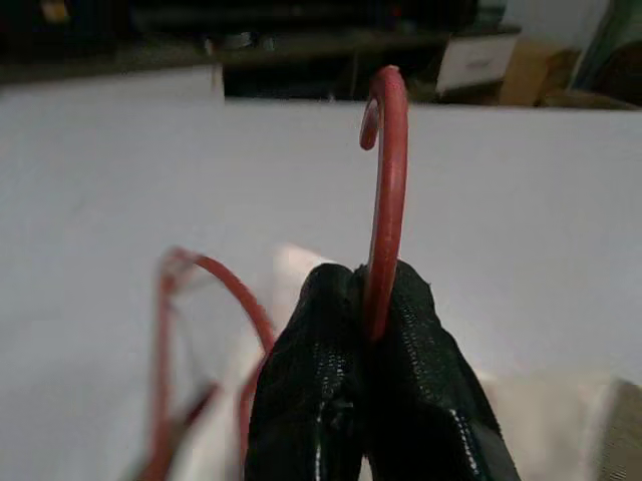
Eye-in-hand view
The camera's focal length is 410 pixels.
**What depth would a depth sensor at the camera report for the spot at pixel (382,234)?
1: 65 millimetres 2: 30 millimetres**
1

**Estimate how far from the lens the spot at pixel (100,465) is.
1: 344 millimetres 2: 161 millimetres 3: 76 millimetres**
2

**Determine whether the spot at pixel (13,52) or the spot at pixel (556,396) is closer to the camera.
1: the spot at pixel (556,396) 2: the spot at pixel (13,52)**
1

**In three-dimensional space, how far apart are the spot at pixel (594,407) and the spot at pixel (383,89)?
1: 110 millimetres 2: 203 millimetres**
2

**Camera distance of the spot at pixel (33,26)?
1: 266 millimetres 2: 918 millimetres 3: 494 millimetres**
2

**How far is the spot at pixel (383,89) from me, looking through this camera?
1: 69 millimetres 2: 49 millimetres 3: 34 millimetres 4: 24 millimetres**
1

